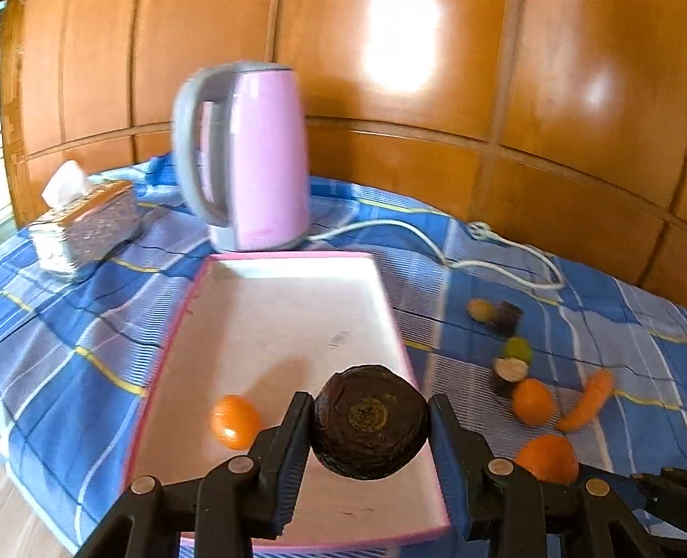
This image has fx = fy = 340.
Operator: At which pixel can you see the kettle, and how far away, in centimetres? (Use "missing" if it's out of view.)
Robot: column 258, row 151, 35.1 cm
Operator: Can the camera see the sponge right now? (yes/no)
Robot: No.
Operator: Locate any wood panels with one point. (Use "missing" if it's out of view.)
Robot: column 399, row 42
